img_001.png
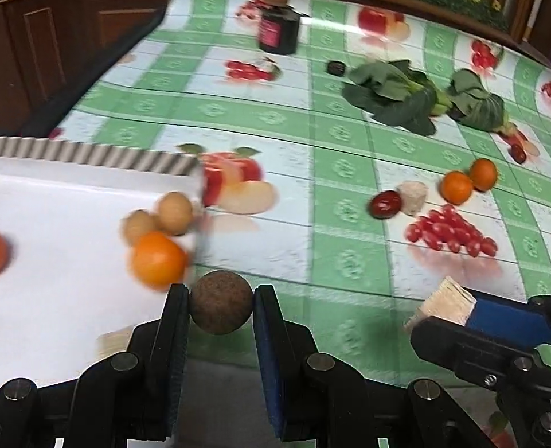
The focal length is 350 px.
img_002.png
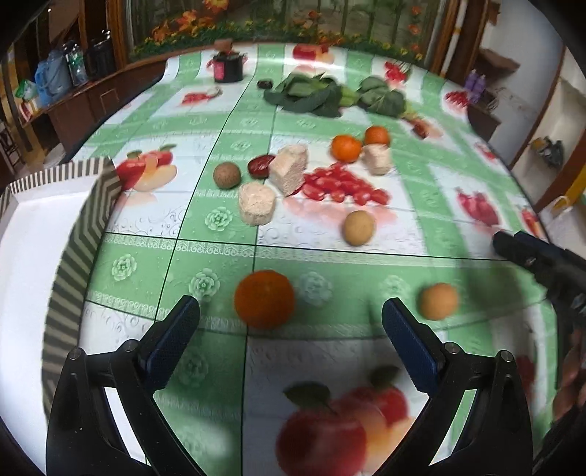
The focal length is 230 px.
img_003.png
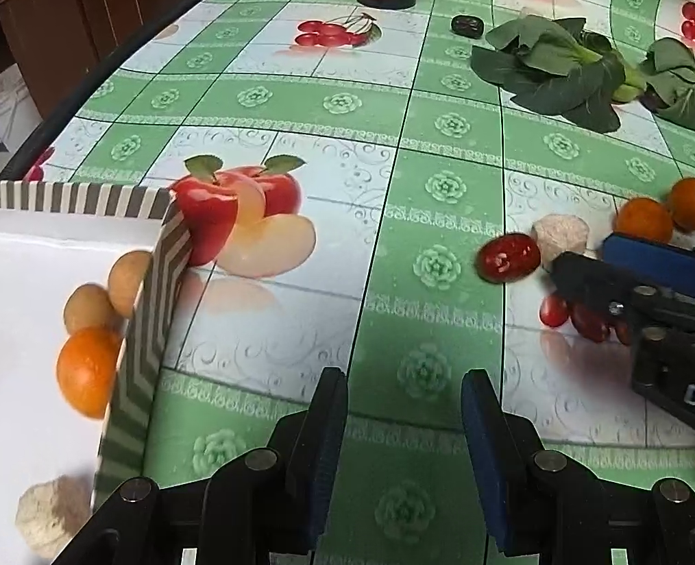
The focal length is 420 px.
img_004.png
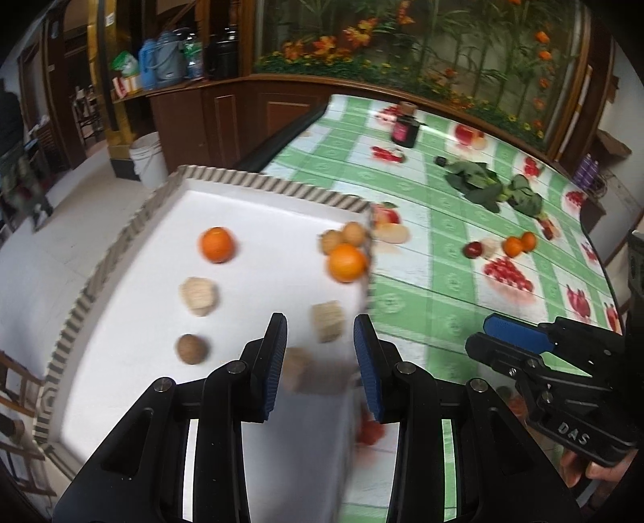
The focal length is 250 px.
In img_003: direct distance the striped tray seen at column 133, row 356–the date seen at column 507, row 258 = 15 centimeters
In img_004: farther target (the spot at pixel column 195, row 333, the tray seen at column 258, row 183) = the tray seen at column 258, row 183
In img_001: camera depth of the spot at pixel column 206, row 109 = 33 centimeters
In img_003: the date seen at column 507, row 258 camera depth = 16 centimeters
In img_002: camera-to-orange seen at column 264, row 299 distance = 11 centimeters
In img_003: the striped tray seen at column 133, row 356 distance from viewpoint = 13 centimeters
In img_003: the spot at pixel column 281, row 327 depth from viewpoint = 17 centimeters
